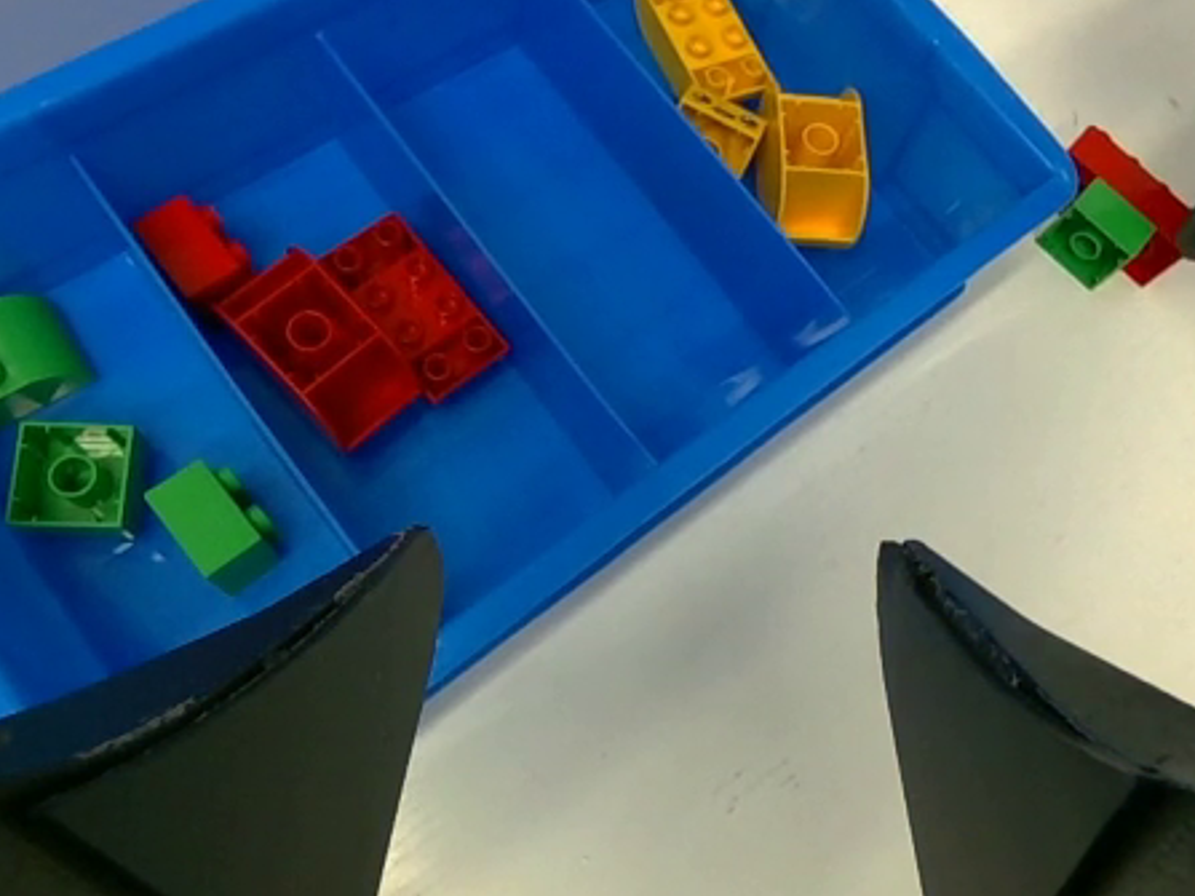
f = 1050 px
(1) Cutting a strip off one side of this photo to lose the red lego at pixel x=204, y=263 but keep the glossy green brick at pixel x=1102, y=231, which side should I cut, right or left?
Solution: Left
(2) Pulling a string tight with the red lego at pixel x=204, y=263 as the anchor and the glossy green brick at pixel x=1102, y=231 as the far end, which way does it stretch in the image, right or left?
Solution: Right
